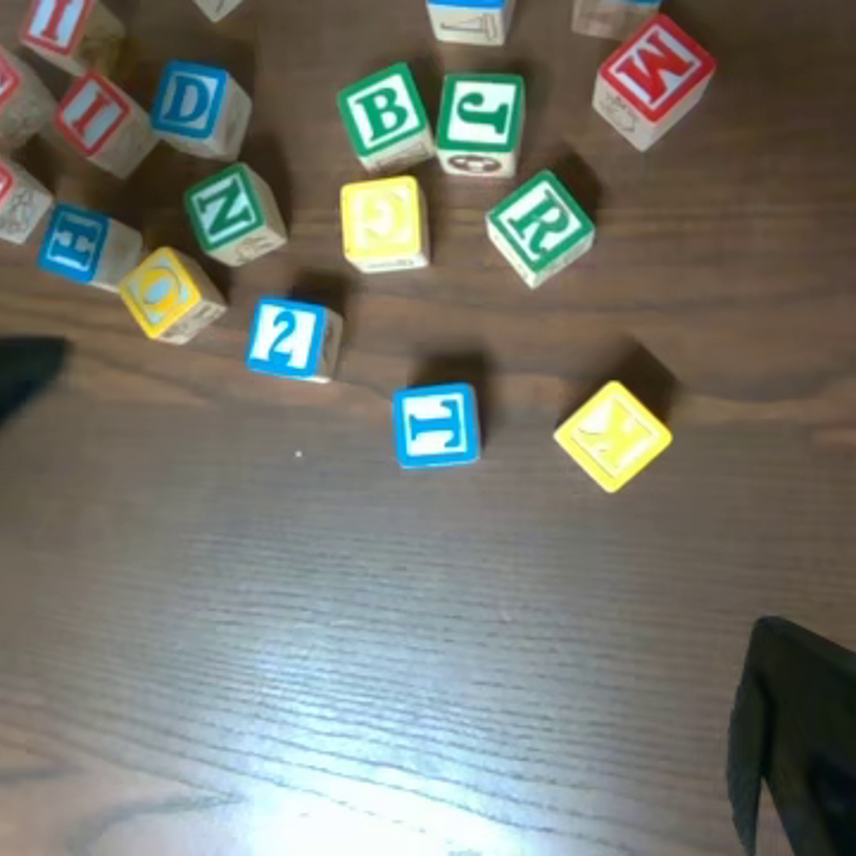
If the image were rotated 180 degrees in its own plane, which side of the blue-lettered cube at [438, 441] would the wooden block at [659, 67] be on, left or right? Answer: left
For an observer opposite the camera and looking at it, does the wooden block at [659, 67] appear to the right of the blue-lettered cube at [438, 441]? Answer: no
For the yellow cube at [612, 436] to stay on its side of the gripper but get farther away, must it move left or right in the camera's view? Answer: right
